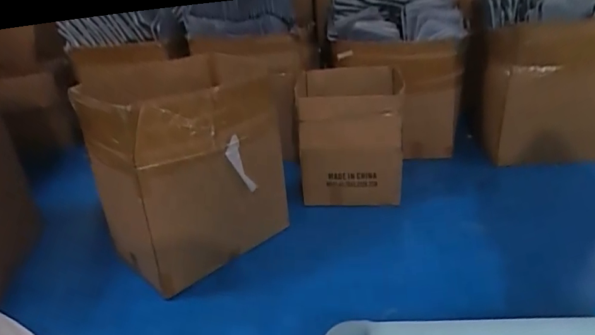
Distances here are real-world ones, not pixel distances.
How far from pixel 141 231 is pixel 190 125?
15.08 inches

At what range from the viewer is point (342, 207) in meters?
2.070

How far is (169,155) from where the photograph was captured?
55.74 inches

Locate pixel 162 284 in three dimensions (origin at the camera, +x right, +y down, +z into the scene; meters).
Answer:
(-0.445, 0.383, 1.505)

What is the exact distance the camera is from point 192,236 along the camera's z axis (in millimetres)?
1495

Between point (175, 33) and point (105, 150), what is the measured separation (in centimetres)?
75.2

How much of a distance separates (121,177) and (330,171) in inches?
32.94

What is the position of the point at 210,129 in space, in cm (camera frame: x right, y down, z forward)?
(-26.3, -11.3, 137.8)

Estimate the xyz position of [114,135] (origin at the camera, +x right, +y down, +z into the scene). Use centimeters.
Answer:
(-52.7, -9.2, 131.6)

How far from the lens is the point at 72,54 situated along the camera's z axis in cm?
209.2

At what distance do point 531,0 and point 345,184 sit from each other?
1235 millimetres

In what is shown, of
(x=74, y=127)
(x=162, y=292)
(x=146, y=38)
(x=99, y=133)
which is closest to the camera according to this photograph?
(x=99, y=133)

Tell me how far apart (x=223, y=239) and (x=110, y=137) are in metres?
0.519

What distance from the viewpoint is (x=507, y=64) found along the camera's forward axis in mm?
2049

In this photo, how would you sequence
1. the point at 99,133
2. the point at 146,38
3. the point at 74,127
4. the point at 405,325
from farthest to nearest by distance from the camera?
the point at 74,127, the point at 146,38, the point at 99,133, the point at 405,325

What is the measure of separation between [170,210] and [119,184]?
0.179 metres

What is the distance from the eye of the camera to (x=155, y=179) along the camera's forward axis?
1.405 meters

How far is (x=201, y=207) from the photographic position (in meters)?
1.506

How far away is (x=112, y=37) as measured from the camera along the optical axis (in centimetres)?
200.7

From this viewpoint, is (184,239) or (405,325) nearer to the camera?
(405,325)

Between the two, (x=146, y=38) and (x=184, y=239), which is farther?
(x=146, y=38)

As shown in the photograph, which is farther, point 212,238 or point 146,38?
point 146,38

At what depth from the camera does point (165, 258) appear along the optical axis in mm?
1456
